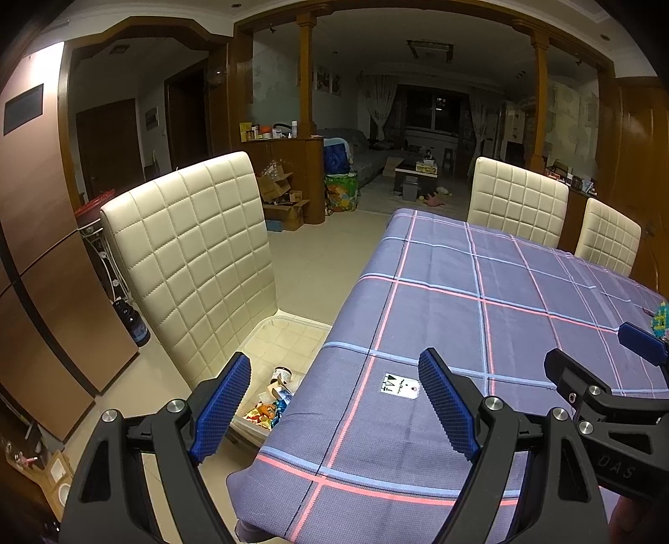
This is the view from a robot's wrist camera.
closest to cam between the small cup at (x=282, y=375) and the spot at (x=227, y=152)?
small cup at (x=282, y=375)

The cream chair at (x=188, y=251) is how far from the camera, in inches? Number only.
18.3

Could you estimate how far the spot at (x=208, y=357) is from the camera, in inches? Number only.
22.2

The spot at (x=174, y=196) closer than 30 inches to the lens?
yes

Any idea how far the dark bottle at (x=134, y=322) is from the spot at (x=174, y=196), in inches? Number only.
49.1

Work out how far the dark bottle at (x=134, y=322) is from the camera's viewpoint. Answer in inches. Number only.
46.7

